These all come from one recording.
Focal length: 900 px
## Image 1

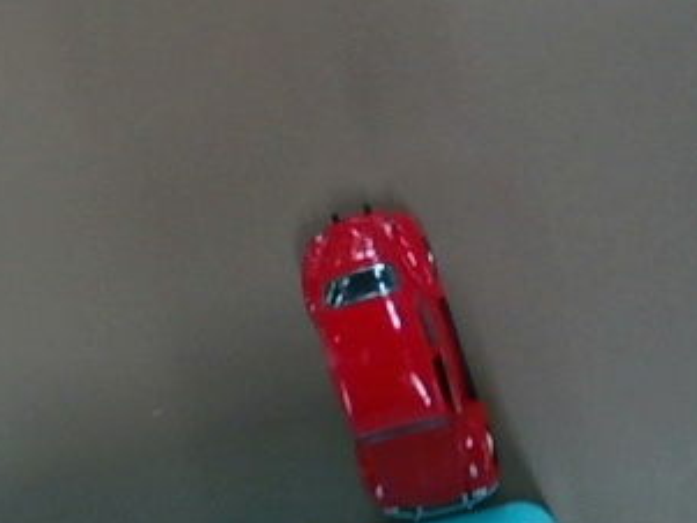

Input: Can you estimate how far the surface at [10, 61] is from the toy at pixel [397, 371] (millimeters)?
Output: 158
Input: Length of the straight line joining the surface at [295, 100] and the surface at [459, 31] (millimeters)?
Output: 54
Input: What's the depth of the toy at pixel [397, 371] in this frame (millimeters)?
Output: 259
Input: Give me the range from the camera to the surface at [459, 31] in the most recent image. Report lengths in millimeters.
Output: 266
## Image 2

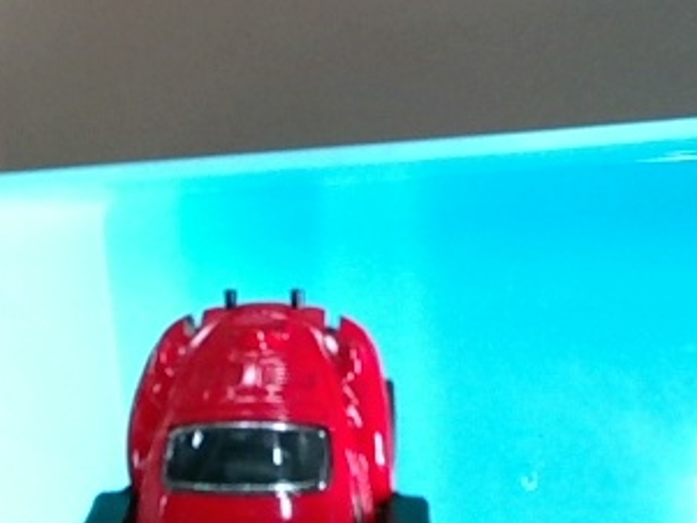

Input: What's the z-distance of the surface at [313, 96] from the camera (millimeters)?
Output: 280
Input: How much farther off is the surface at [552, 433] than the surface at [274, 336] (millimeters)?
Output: 127
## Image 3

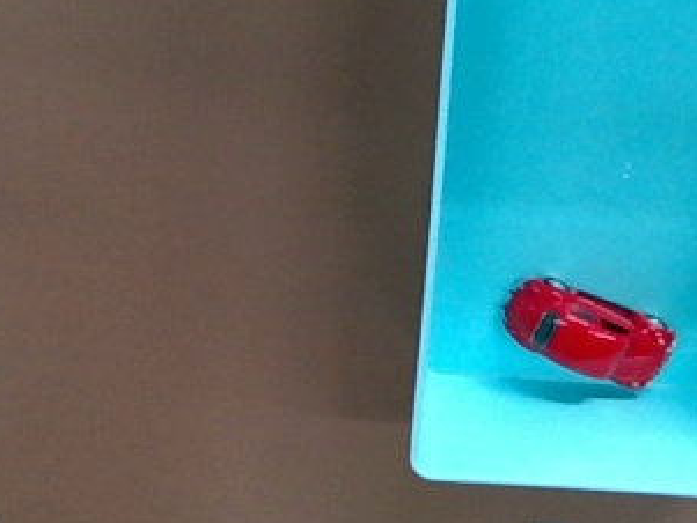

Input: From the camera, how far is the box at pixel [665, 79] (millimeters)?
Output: 486
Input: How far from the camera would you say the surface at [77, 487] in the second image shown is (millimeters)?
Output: 271
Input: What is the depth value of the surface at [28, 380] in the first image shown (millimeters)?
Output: 308
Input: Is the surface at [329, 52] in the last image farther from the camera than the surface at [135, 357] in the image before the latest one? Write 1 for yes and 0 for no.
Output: 1
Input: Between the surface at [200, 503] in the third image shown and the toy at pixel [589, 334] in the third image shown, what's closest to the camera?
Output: toy at pixel [589, 334] in the third image shown
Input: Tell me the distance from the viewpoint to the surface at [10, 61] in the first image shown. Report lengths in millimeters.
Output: 284
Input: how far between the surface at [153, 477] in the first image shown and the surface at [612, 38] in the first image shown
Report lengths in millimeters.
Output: 207
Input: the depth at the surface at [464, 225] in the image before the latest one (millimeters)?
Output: 275
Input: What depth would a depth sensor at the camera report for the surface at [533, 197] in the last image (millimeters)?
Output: 511
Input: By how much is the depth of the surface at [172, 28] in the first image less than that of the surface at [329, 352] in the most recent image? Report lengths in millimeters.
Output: 276
